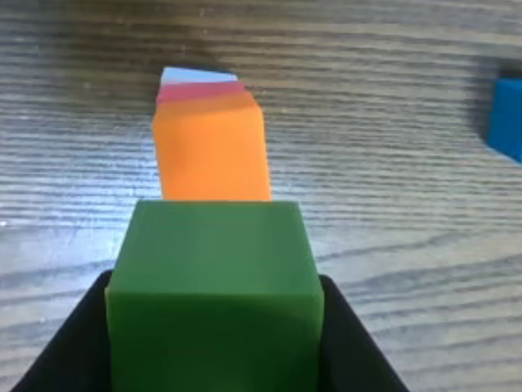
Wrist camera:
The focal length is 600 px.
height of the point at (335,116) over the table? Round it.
0 cm

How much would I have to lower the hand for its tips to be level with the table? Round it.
12 cm

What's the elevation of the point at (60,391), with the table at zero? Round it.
16 cm

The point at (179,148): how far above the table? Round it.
7 cm

